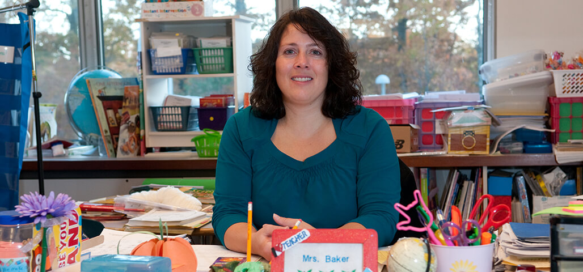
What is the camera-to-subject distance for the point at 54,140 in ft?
10.5

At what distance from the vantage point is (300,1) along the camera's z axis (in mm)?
3439

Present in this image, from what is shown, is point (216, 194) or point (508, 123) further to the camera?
point (508, 123)

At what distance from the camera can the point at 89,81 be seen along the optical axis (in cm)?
310

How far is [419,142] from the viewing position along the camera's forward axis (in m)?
2.95

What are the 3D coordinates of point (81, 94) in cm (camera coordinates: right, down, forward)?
(-128, -25, 324)

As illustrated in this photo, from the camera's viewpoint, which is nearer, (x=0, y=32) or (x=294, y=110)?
(x=294, y=110)

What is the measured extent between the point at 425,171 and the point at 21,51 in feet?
6.58

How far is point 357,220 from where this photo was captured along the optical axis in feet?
4.42

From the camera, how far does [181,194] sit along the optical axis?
1918 mm

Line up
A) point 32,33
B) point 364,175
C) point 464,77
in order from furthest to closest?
point 464,77 → point 32,33 → point 364,175

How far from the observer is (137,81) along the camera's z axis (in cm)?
329

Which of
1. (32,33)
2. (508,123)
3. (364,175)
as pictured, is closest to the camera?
(364,175)

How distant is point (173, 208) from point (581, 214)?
1.31 meters

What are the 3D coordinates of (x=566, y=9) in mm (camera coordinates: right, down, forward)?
(1540, -707, 2982)

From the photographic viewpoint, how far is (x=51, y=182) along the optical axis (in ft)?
9.87

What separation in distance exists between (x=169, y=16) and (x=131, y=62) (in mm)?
707

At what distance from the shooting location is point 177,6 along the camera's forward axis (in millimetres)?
2988

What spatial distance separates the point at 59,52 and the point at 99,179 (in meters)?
1.08

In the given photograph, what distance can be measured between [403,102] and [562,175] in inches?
34.5

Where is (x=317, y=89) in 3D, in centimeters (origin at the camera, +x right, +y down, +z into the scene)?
(7, -13, 150)

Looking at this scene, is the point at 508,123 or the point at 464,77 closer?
the point at 508,123

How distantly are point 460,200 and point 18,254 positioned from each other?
7.67 feet
